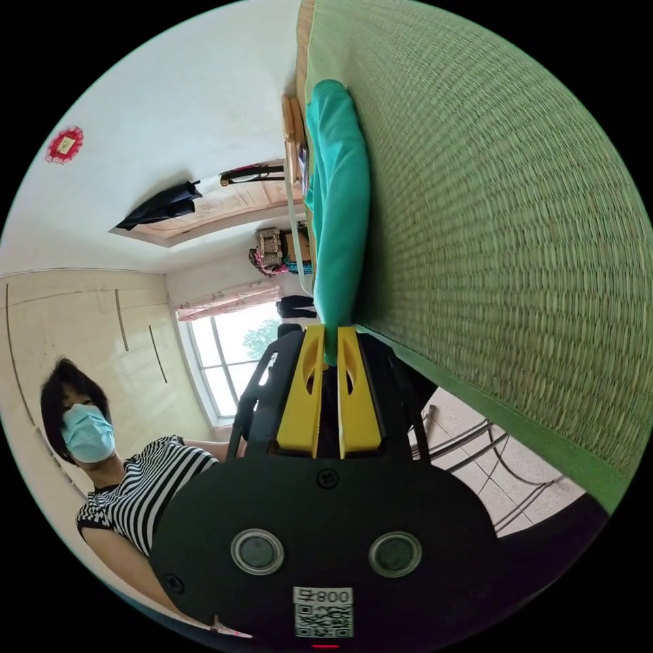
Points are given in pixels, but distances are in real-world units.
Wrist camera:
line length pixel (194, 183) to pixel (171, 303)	3017 mm
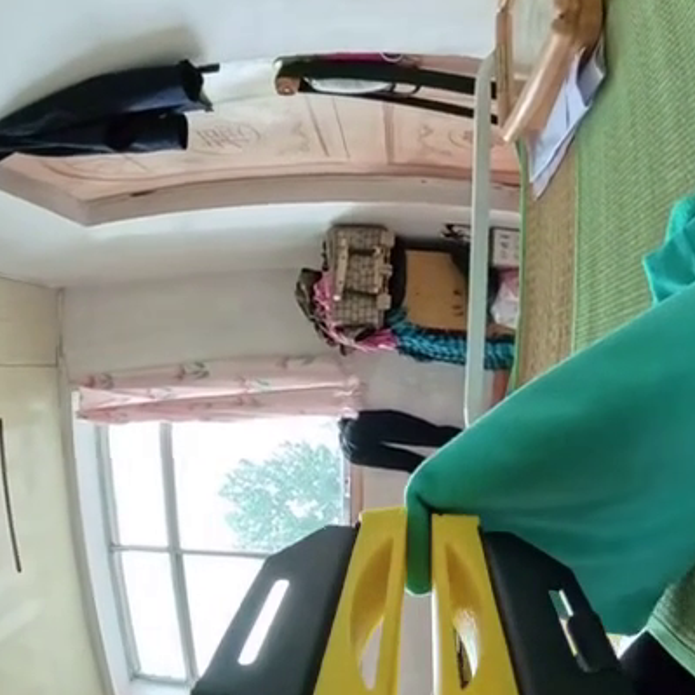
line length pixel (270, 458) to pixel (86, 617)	2185 mm
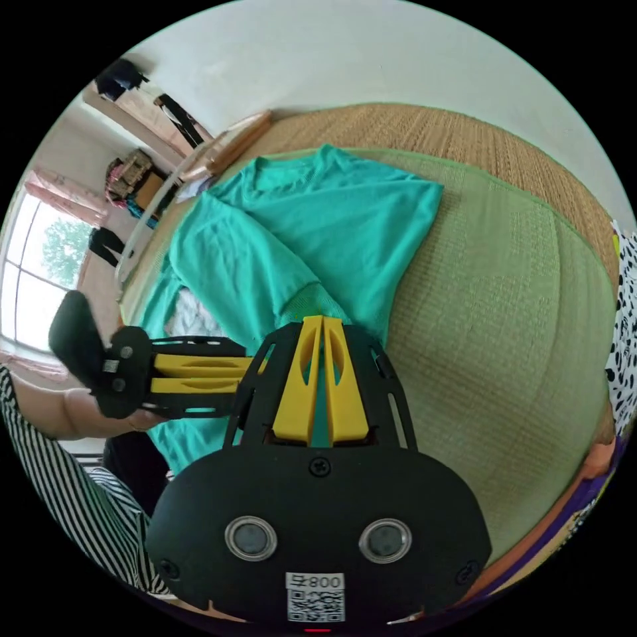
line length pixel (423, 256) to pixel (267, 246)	216 mm
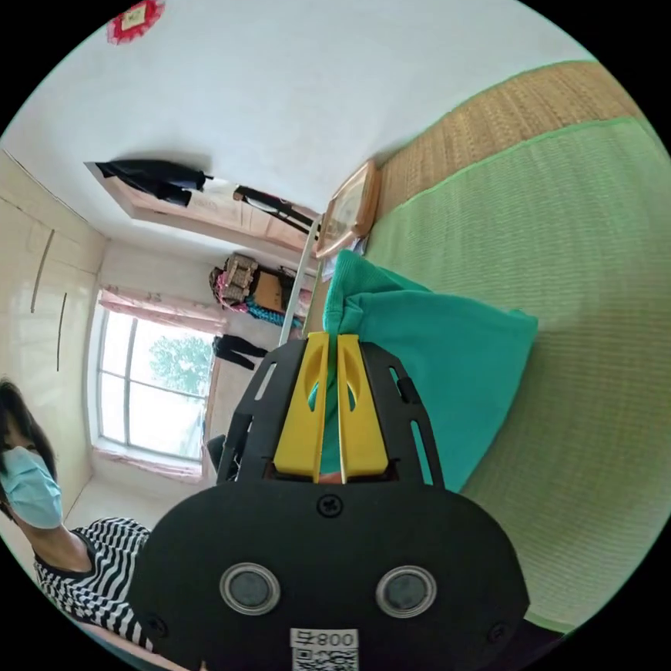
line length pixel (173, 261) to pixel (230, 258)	1191 mm
